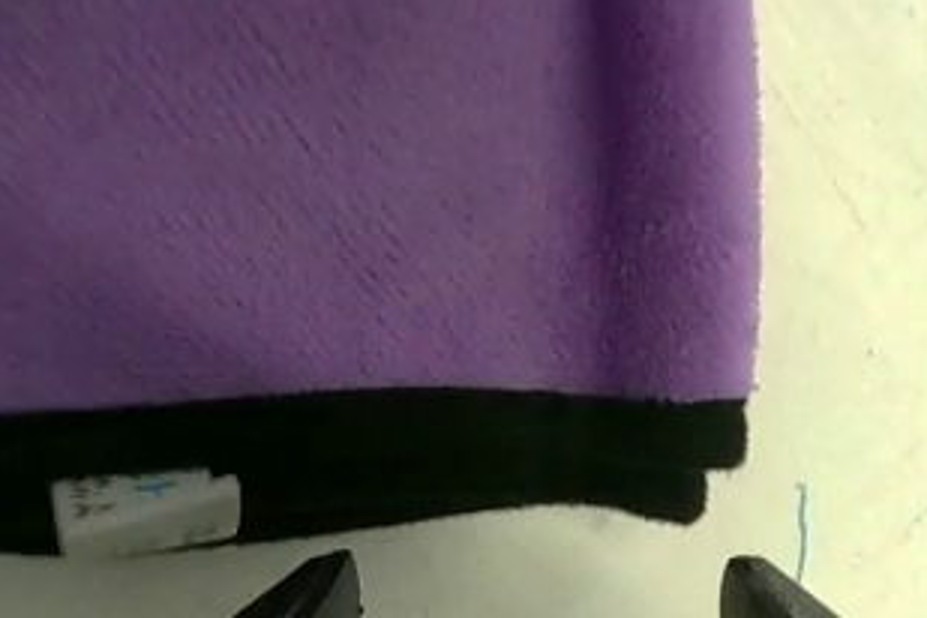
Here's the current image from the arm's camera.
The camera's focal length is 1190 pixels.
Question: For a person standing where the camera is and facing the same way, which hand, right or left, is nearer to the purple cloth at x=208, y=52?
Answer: left

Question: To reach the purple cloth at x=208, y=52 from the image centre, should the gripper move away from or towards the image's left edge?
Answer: towards

